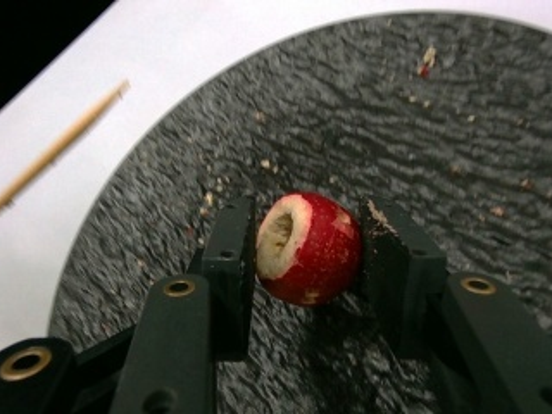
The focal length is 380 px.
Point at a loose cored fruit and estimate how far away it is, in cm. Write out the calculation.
Pixel: (309, 249)
Edges: (283, 298), (332, 200)
Apparent size = √((332 - 283)² + (298 - 200)²) = 110 px
Actual size ≈ 2.8 cm
Distance = focal length × actual size / apparent size = 380 × 2.8 / 110 = 9.7 cm
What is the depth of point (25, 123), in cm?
34.8
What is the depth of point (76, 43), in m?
0.417
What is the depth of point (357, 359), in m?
0.106
